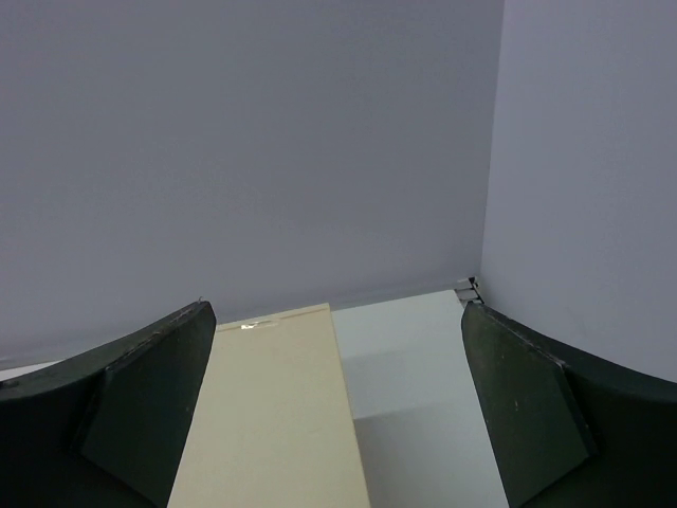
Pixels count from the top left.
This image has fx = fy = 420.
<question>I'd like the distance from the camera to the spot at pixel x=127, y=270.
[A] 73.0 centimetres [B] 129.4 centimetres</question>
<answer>[A]</answer>
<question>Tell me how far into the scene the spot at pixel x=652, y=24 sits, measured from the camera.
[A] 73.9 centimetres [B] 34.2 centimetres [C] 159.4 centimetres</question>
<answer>[B]</answer>
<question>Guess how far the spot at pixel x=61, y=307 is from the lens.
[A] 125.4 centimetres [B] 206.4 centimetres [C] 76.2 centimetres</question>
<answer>[C]</answer>
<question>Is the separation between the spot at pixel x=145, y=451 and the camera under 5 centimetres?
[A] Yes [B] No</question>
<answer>[B]</answer>
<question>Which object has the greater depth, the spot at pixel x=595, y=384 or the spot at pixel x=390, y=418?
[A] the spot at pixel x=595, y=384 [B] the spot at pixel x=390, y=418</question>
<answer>[B]</answer>
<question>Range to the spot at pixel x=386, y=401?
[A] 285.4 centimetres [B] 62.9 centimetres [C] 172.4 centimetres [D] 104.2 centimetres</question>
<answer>[B]</answer>
